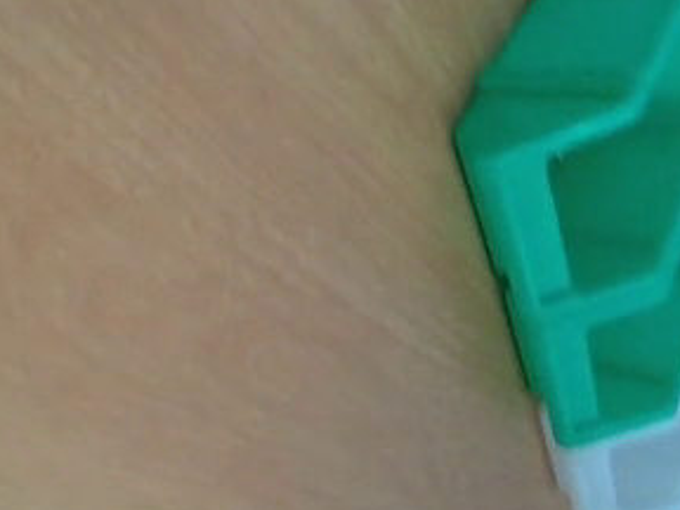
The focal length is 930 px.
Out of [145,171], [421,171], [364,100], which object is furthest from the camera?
[421,171]

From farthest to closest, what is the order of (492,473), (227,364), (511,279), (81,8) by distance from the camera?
(492,473) → (511,279) → (227,364) → (81,8)

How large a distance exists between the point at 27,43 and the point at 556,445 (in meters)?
0.483

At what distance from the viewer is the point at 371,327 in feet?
1.362

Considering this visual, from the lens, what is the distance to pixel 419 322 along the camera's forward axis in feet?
1.496

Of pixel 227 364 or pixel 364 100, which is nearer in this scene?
pixel 227 364

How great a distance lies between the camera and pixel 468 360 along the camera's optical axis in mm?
515

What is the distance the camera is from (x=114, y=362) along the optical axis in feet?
0.913

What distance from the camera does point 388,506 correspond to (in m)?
0.462

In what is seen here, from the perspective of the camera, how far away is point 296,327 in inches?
14.32

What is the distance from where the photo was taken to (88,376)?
26.9 centimetres

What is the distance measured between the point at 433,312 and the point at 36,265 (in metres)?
0.257

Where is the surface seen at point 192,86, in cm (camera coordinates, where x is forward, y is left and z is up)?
(28.9, 4.7, 5.3)

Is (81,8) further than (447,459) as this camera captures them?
No

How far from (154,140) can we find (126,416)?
3.45 inches

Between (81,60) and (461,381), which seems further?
(461,381)

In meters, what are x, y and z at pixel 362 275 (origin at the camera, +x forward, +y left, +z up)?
(0.401, -0.008, -0.009)

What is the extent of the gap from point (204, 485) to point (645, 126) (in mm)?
354

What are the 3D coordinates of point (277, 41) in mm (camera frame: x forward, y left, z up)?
(324, 22, 74)

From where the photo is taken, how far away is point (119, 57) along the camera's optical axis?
260 millimetres

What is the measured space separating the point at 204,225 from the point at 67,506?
0.100 meters

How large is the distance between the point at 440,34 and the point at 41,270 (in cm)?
24.2

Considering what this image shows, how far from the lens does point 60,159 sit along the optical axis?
0.810 ft
